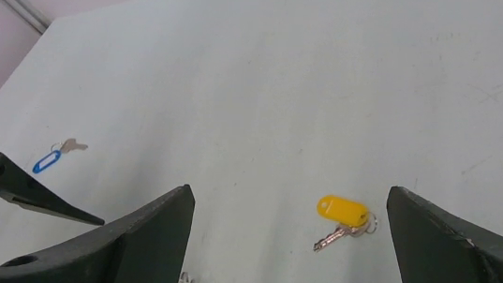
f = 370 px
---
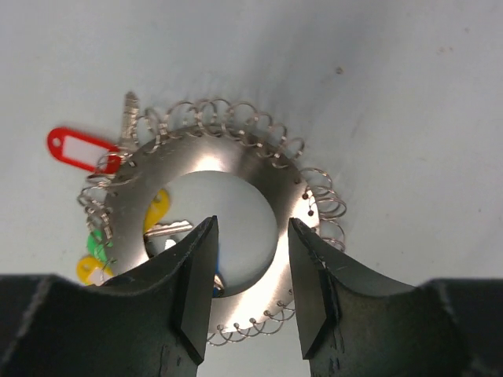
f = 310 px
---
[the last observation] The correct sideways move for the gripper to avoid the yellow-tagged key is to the right.
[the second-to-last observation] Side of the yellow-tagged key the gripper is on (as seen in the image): left
